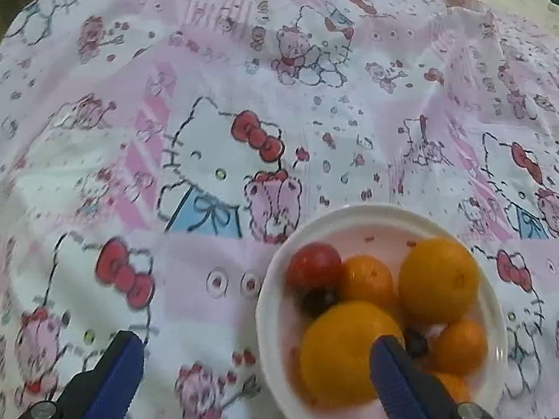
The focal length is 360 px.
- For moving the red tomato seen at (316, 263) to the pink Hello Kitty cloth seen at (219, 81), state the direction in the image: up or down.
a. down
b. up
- b
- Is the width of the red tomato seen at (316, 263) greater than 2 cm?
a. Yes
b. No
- a
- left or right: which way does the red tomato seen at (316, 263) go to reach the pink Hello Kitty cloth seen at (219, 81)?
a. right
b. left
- b
